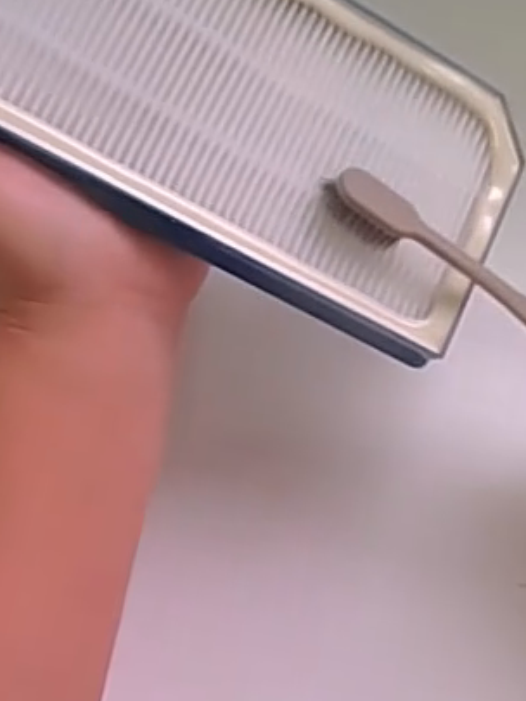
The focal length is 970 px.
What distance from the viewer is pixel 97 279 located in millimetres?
264

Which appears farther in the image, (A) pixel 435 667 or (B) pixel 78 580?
(A) pixel 435 667

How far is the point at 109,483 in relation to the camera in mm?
286

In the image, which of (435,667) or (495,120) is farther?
(435,667)

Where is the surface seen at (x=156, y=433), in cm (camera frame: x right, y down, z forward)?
(-3.2, 2.5, 29.4)

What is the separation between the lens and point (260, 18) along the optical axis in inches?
10.90

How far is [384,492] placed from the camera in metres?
0.34

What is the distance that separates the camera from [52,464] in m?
0.28

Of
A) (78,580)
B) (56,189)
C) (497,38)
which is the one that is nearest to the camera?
(56,189)

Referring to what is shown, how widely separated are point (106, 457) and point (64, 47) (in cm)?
11.5

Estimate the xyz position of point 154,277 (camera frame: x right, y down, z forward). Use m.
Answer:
(-0.030, -0.021, 0.274)

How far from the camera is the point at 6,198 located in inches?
9.99

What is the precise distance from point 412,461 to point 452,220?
0.10 metres

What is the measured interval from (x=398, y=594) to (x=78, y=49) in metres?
0.21

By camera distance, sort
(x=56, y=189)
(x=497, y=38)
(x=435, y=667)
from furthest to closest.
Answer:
(x=497, y=38), (x=435, y=667), (x=56, y=189)

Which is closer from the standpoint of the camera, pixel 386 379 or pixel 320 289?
pixel 320 289

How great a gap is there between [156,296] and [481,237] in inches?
3.84

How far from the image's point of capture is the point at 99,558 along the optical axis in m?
0.29

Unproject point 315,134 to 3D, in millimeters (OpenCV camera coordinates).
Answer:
(16, -64, 282)

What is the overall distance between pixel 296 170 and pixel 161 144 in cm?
3.9

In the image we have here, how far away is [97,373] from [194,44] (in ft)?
0.32

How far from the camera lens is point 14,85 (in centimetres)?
26.2

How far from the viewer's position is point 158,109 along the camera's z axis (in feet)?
0.89
